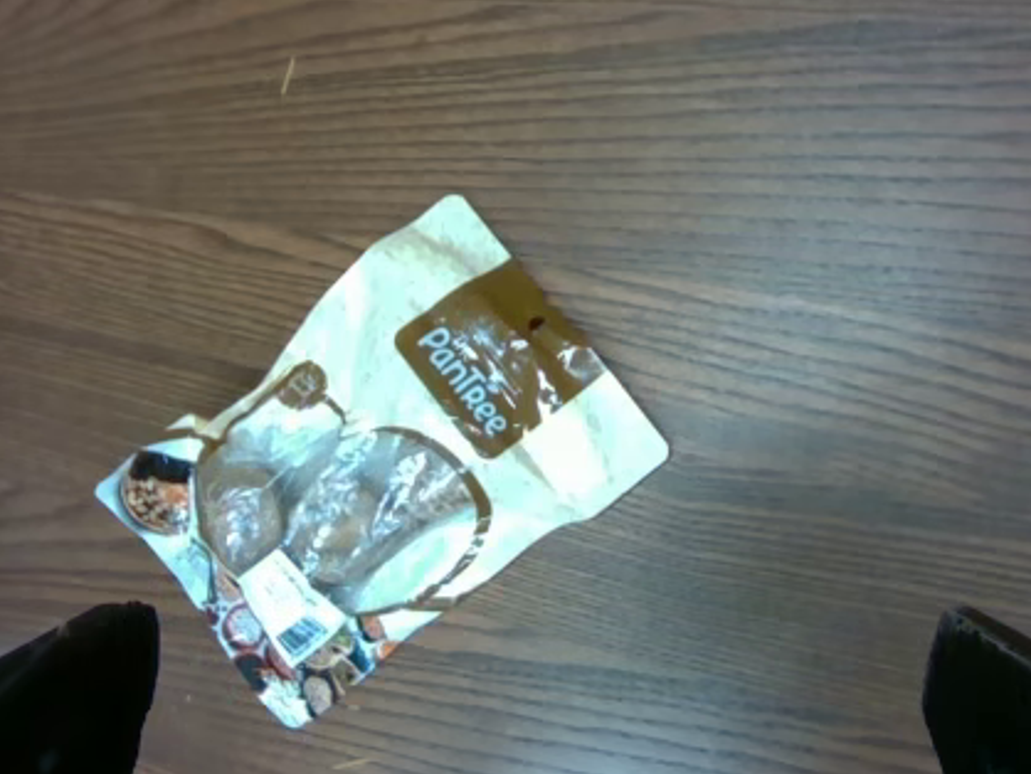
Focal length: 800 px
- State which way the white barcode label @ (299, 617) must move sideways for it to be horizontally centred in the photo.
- right
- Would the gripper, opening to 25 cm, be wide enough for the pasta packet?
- yes
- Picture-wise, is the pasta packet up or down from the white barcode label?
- up
